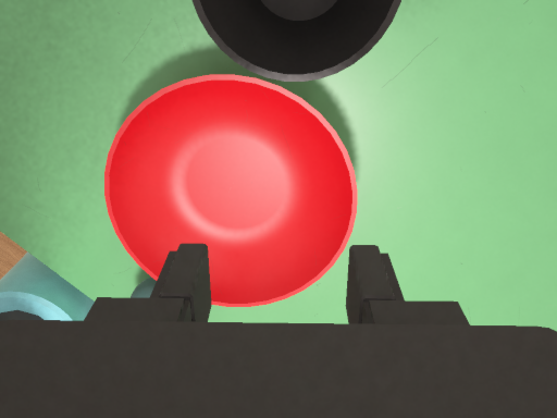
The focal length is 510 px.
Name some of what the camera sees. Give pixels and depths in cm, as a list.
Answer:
- bowl [233,186]: 34.2 cm

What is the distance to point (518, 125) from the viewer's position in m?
0.32

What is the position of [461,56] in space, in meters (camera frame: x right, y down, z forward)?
(0.109, -0.091, 0.303)

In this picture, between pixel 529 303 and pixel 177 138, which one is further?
pixel 529 303

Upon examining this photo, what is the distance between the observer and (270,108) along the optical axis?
0.31 m

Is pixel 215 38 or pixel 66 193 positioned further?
pixel 66 193

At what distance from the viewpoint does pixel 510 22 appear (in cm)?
29.3

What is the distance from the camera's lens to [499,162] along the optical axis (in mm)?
330

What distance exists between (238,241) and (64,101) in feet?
0.48

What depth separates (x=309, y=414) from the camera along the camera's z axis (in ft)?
0.20

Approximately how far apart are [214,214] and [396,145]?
131mm

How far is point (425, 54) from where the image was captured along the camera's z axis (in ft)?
0.99

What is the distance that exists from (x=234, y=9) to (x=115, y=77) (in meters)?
0.11

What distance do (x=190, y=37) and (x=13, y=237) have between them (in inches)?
7.88

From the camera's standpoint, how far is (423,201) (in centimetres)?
34.4

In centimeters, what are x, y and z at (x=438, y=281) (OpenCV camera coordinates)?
(11.7, 5.3, 37.0)

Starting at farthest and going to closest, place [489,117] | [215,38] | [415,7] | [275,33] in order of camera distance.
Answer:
[489,117]
[415,7]
[275,33]
[215,38]

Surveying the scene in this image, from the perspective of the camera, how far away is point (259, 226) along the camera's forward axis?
354 millimetres
